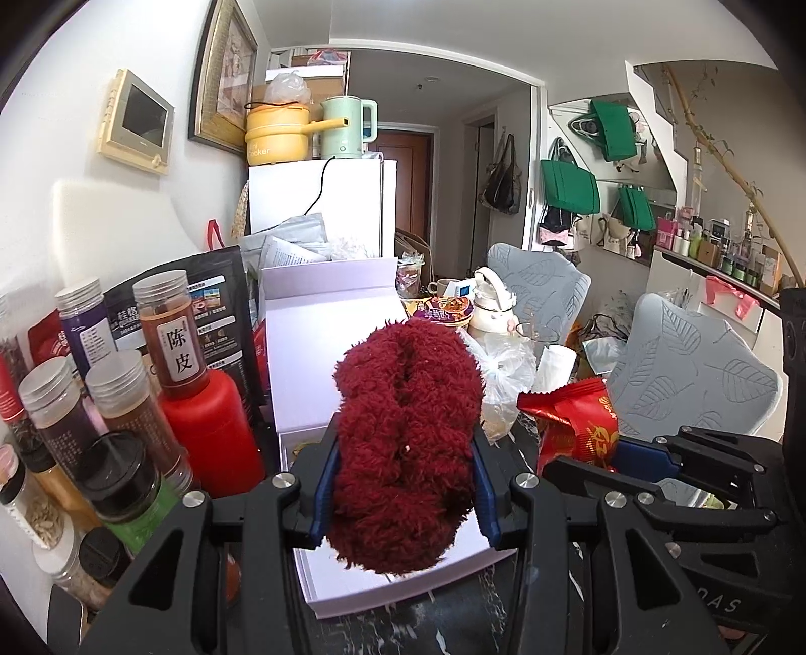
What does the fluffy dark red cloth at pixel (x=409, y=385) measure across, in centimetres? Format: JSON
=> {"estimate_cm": 4.2}
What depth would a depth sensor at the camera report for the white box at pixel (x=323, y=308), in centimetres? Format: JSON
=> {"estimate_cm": 47.7}
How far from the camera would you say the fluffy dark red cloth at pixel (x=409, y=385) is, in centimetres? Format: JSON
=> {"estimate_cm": 10.7}
